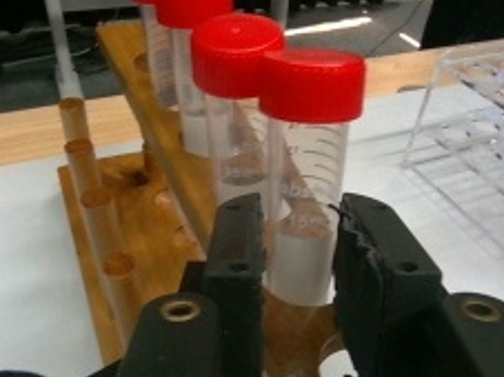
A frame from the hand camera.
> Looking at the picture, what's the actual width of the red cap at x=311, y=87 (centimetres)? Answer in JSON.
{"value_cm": 1.6}
